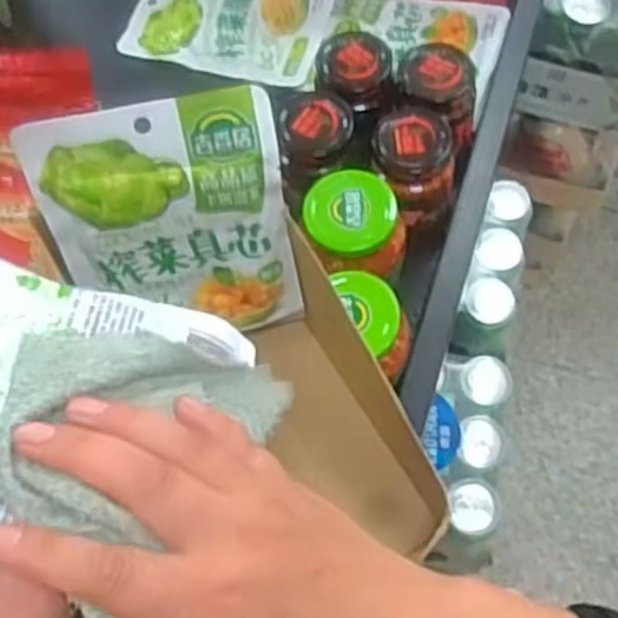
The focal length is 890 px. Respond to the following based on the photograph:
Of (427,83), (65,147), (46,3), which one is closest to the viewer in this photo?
(65,147)

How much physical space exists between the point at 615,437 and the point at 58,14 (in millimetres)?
1017

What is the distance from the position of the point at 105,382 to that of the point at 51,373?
0.02 metres

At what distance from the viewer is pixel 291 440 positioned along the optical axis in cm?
54.5

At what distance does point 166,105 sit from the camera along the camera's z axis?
0.45 m

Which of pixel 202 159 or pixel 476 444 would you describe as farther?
pixel 476 444

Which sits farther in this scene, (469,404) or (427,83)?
(469,404)

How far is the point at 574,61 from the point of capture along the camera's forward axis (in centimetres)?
93.1

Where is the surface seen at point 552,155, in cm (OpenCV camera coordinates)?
(30.6, -19.3, 108.3)

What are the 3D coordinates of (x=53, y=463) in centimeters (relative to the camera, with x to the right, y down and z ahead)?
(-9.2, 5.5, 33.2)

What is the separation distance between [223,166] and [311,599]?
23.1 cm

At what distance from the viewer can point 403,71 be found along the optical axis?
2.129 ft

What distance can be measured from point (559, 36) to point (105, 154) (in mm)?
620

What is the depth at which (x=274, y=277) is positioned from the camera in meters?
0.53

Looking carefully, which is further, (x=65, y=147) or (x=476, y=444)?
(x=476, y=444)

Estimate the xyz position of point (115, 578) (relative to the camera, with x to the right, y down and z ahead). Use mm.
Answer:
(-66, 92, 320)

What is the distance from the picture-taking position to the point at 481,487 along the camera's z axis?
0.90m

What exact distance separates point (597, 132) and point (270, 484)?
2.709 ft

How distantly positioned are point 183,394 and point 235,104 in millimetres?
163

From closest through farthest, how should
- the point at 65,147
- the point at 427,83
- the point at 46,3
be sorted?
1. the point at 65,147
2. the point at 427,83
3. the point at 46,3

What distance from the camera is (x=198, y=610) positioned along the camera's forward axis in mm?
323

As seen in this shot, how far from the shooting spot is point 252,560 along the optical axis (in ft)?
1.09

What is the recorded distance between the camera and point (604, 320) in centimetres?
143.7
